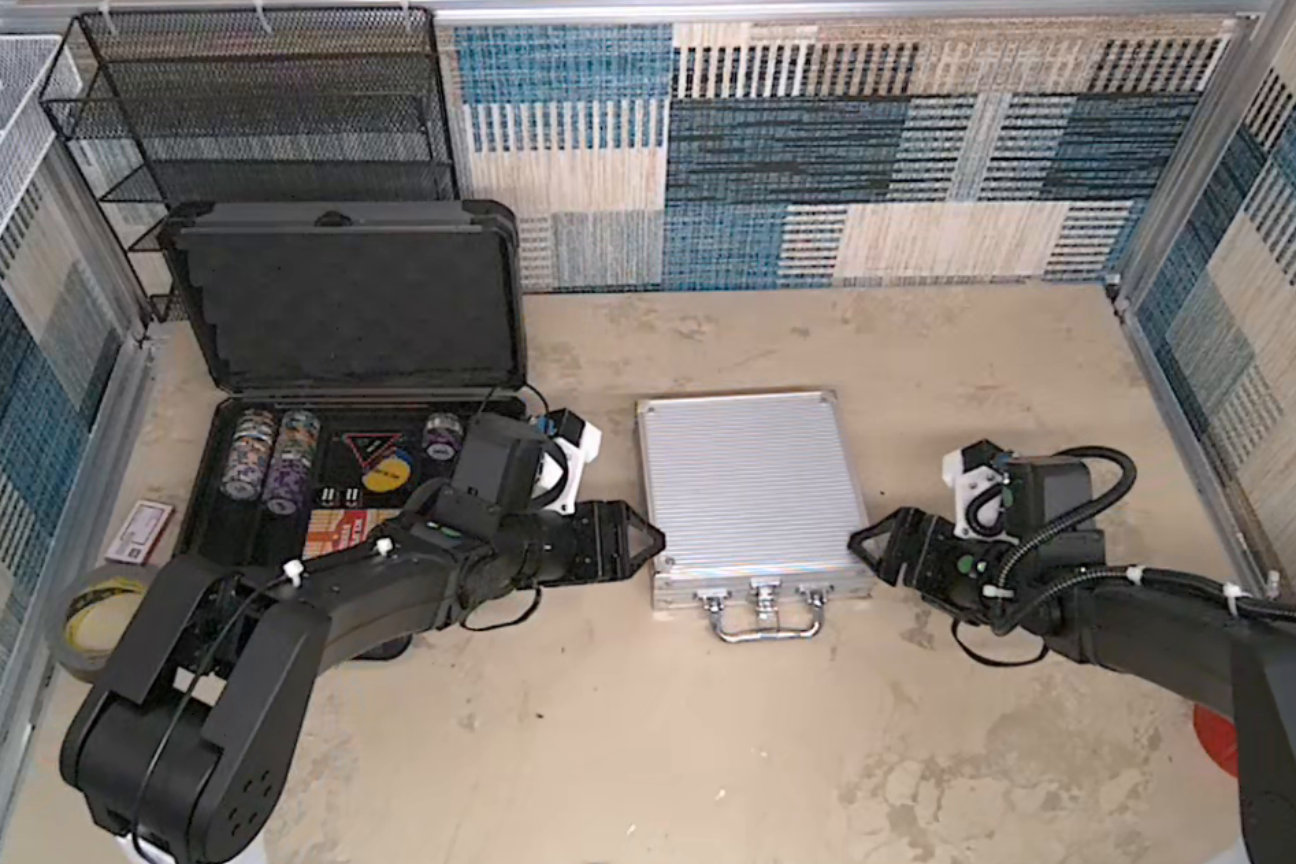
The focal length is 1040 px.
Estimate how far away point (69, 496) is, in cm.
111.8
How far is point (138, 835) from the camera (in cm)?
52.3
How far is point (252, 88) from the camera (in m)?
1.053
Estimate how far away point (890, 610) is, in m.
0.972
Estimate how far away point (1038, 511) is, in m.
0.772
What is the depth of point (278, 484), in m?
1.018
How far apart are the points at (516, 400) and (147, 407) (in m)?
0.425
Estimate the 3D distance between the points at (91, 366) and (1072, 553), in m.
1.026
